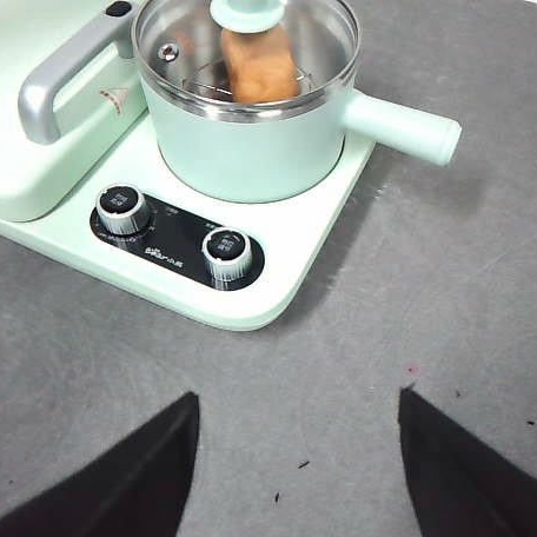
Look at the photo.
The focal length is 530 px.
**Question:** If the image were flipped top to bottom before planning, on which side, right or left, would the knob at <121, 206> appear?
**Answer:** left

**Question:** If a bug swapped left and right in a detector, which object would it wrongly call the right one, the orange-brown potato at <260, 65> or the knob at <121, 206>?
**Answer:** the knob

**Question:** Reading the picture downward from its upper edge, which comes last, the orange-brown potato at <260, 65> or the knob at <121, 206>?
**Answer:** the knob

